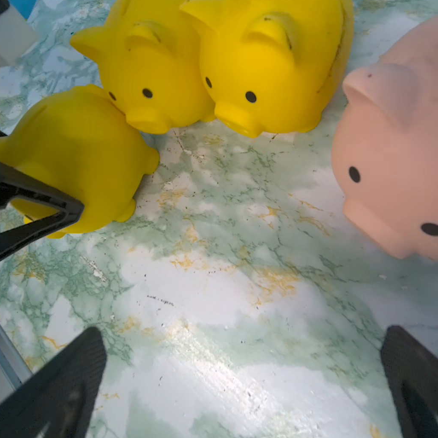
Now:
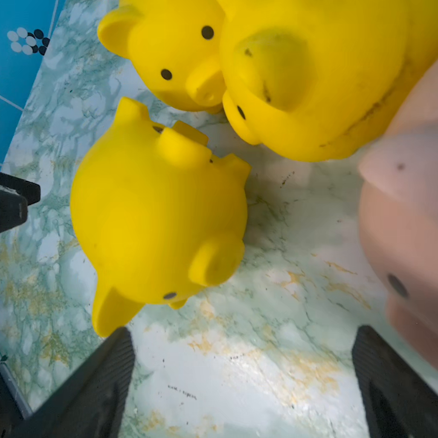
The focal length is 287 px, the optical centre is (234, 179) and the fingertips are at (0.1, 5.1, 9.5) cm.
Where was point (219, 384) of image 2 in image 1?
[196, 293]
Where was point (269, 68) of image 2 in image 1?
[285, 24]
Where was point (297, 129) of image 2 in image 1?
[299, 79]
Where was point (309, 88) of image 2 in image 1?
[302, 42]
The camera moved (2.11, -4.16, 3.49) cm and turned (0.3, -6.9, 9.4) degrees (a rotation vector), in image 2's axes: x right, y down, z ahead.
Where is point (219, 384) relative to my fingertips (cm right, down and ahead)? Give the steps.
In image 1: (196, 293)
Lens distortion: small
With the camera's turn undone = (196, 293) rotated by (-0.3, 6.9, -9.4) degrees = (250, 296)
Parallax in y = 296 - 384 = -88 px
Pixels from centre = 296 - 179 = 117 px
Depth = (focal length × move down - pixels from centre × move ahead) / parallax = (287 × (-4.16) - 117 × 3.49) / (-88) = (-1193.92 - 408.33) / (-88) = -1602.25 / (-88) = 18.2 cm
Right of the camera ≈ -1.0 cm
Down from the camera ≈ 12.2 cm
Offset = (right, down, depth) - fingertips = (-1.0, 12.2, 18.2) - (0.1, 5.1, 9.5) = (-1.1, 7.1, 8.7) cm
Is that point where the fingertips would close? no
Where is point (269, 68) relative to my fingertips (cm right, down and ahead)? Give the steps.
In image 1: (285, 24)
Lens distortion: small, but non-square pixels can throw off triangulation
Depth by eye ≈ 10.0 cm
Right of the camera ≈ 1.2 cm
Down from the camera ≈ -3.6 cm
Offset = (right, down, depth) - fingertips = (1.2, -3.6, 10.0) - (0.1, 5.1, 9.5) = (1.1, -8.7, 0.5) cm
Is that point where the fingertips would close? no
